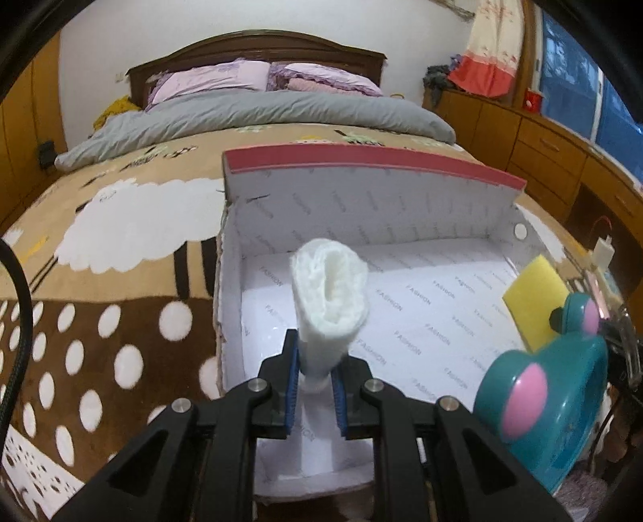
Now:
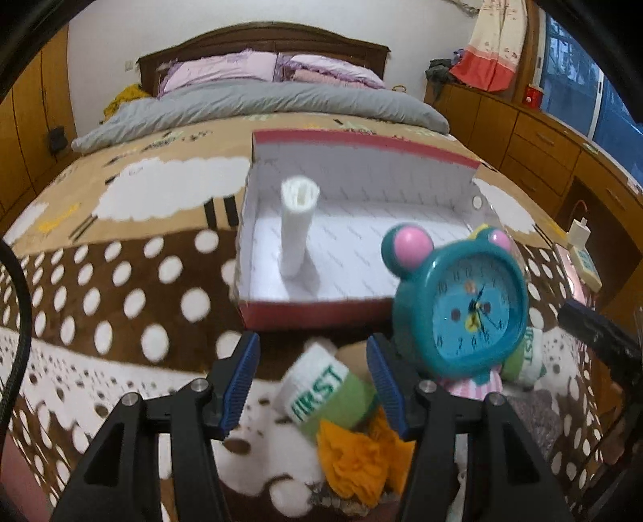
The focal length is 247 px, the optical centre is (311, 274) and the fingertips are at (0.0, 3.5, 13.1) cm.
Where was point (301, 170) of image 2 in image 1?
[304, 209]
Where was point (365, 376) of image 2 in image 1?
out of view
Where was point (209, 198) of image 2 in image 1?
[182, 242]
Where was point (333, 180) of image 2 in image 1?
[349, 218]
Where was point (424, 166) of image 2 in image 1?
[466, 191]
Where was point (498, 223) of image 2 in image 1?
[549, 258]
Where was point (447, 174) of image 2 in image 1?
[489, 198]
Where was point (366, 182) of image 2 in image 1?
[393, 218]
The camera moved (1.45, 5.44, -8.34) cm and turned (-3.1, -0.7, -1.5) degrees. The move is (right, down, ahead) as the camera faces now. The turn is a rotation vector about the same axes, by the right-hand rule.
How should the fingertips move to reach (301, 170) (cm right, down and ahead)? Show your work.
Match in image 1: (304, 209)
Lens distortion: too large to triangulate
Depth by eye ≈ 24.8 cm
Right of the camera ≈ -1.1 cm
Down from the camera ≈ -11.2 cm
From the fingertips = (right, down, depth) − fingertips = (-1.1, -11.2, 24.8) − (0.0, 3.5, 13.1) = (-1.1, -14.7, 11.7) cm
Would the fingertips close on that exact spot? no
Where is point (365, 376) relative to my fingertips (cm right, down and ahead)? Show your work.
Match in image 1: out of view, so can't triangulate
Depth by eye ≈ 13.7 cm
Right of the camera ≈ 3.3 cm
Down from the camera ≈ 6.1 cm
From the fingertips = (right, down, depth) − fingertips = (3.3, 6.1, 13.7) − (0.0, 3.5, 13.1) = (3.3, 2.6, 0.6) cm
Would the fingertips close on that exact spot? no
